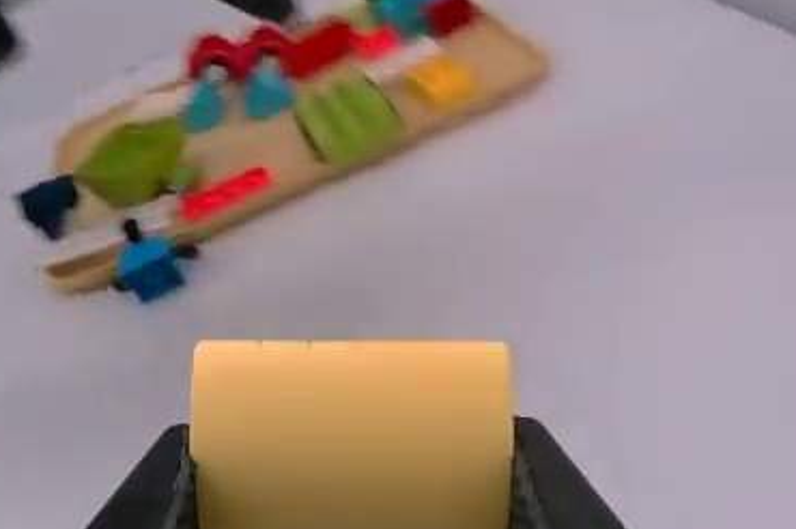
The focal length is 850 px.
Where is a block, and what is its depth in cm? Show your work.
Pixel: (442, 80)
Opposite edges: (419, 93), (468, 69)
Apparent span = sqrt((468 - 419)^2 + (93 - 69)^2) = 55 px
Real span: about 3.9 cm
Depth = focal length * real span / apparent span = 850 * 3.9 / 55 = 60.3 cm
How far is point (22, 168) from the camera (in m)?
0.77
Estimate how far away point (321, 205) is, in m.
0.55
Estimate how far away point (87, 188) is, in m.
0.61
